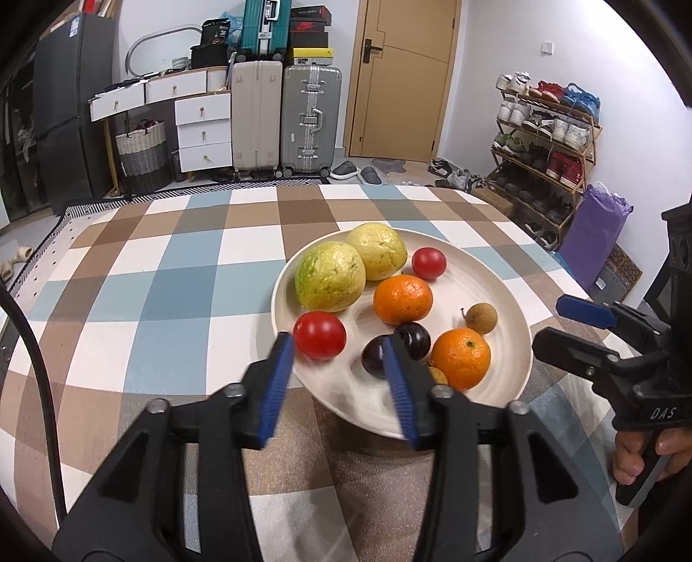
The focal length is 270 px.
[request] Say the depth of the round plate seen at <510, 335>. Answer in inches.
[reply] 7.0 inches
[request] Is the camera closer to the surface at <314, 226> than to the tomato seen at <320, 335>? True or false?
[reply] false
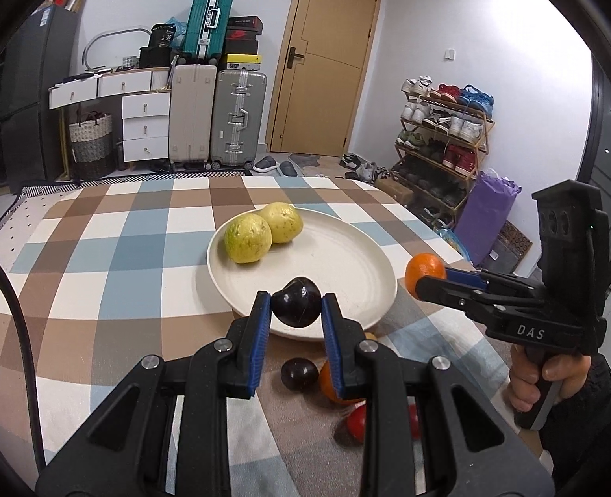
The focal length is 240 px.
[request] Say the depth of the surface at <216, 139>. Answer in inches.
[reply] 57.8 inches
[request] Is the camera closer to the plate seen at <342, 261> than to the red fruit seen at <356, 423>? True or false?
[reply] false
